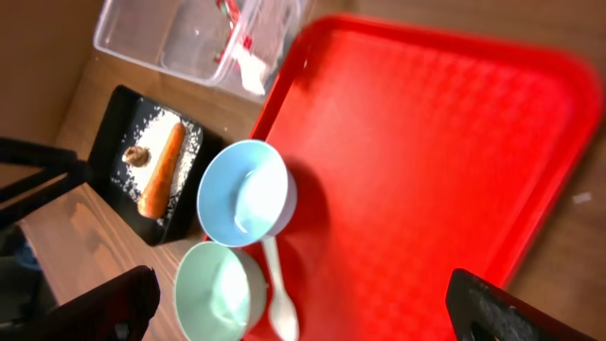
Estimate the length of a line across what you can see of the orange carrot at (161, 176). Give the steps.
Physical size: about 14.6 cm
Edges: (148, 217), (179, 123)
Size in pixels = sqrt((179 - 148)^2 + (217 - 123)^2) = 99 px
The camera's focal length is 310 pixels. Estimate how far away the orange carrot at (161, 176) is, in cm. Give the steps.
Depth = focal length * physical size / size in pixels = 310 * 14.6 / 99 = 45.7 cm
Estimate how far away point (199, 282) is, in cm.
38.9
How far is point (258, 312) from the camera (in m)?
0.335
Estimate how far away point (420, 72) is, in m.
0.306
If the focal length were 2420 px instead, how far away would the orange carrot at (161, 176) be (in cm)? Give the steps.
Depth = focal length * physical size / size in pixels = 2420 * 14.6 / 99 = 356.9 cm
